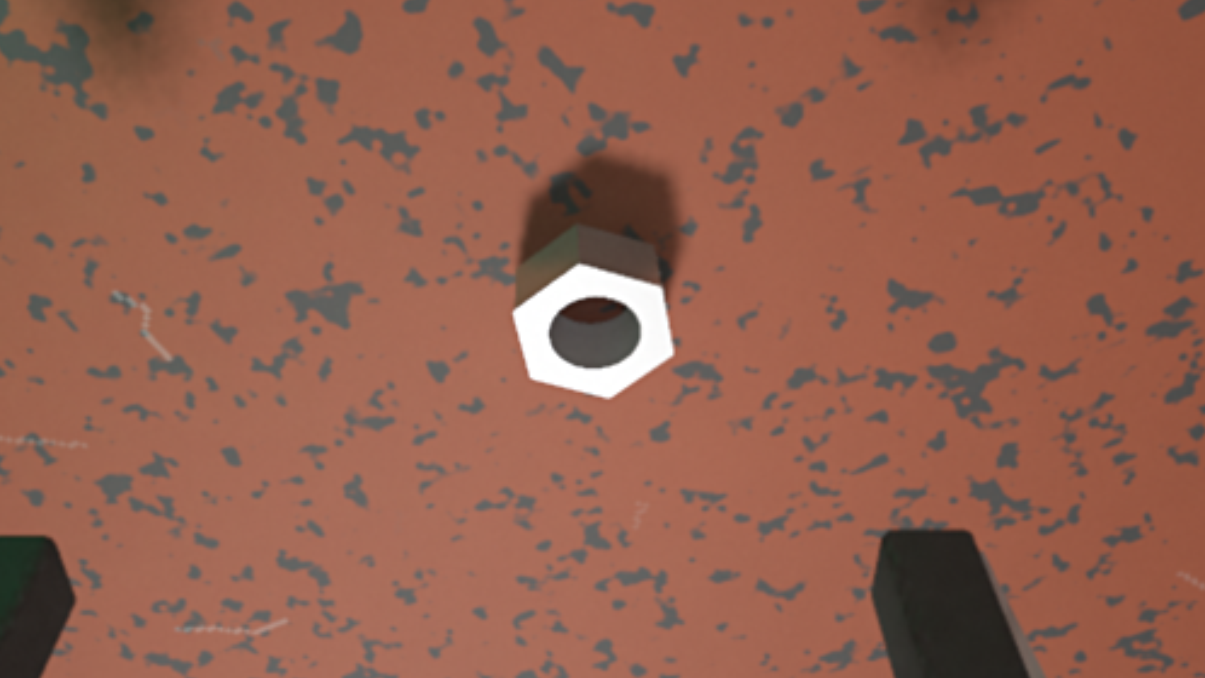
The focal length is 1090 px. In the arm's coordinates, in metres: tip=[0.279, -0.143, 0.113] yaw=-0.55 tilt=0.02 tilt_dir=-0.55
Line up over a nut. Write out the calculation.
Nut: at (603, 342)
Where the gripper would land: (487, 322)
Error right in the image: about 0.014 m
Error up in the image: about 0.000 m
Image right, in the arm's axes = (cos(yaw), sin(yaw)) = (cos(-0.55), sin(-0.55)) = (0.853, -0.523)
Image up, in the arm's axes = (-sin(yaw), cos(yaw)) = (0.523, 0.853)
Move = error right * image right + error up * image up = 0.014 * (0.853, -0.523) + 0.000 * (0.523, 0.853) = (0.012, -0.007) m
Goal = tip + move = (0.279, -0.143) + (0.012, -0.007) = (0.291, -0.150) m
Length of the move = sqrt(0.012^2 + (-0.007)^2) = 0.014 m
Lined up to begin with (within 0.02 m)? 0.014 < 0.02, so yes
